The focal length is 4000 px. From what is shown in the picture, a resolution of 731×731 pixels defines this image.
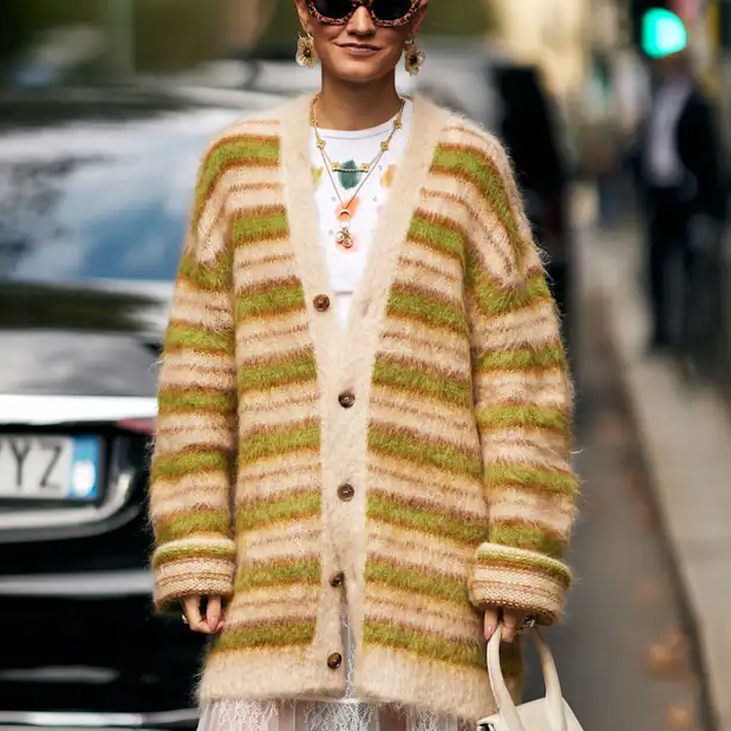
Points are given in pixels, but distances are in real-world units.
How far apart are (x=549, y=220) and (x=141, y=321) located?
38.0 feet

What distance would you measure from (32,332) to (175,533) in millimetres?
2446

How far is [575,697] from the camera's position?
11429 mm

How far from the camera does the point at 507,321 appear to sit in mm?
5604

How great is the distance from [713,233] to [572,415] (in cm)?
1971

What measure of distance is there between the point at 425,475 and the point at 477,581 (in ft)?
0.54

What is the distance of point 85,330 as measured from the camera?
8084mm

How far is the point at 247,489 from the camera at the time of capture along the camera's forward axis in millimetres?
5616

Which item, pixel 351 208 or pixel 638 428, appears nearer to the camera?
pixel 351 208

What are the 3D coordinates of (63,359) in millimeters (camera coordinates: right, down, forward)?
(-596, -12, 7885)

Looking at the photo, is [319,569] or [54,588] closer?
[319,569]

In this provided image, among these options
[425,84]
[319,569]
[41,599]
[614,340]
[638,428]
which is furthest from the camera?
[614,340]

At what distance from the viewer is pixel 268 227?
5.63 meters

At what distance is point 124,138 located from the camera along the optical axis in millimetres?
9853

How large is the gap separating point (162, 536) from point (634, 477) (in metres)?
14.0

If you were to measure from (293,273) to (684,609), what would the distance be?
7.19 metres

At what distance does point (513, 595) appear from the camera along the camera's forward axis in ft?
18.0

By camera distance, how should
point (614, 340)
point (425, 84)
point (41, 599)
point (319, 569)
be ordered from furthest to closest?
point (614, 340) > point (425, 84) > point (41, 599) > point (319, 569)

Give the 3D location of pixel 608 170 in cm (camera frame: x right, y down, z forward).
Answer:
(411, -329, 6760)

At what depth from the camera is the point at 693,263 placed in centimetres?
2539

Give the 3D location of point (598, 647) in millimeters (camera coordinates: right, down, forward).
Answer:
(735, 892, 12633)

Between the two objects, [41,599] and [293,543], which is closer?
[293,543]

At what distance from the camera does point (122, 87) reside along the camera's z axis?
10.9 meters
